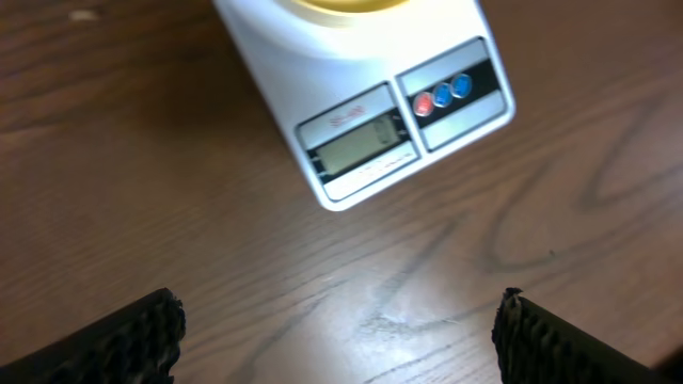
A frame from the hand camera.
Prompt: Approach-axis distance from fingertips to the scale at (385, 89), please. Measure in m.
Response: 0.157 metres.

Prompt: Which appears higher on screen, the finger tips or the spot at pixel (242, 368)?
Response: The finger tips.

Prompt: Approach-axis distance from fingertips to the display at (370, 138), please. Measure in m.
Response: 0.146 metres.

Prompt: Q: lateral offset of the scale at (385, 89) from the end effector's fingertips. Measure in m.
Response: Right: 0.027 metres.

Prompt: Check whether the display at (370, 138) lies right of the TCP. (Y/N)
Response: Y.

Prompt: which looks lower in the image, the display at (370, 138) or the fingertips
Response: The fingertips.

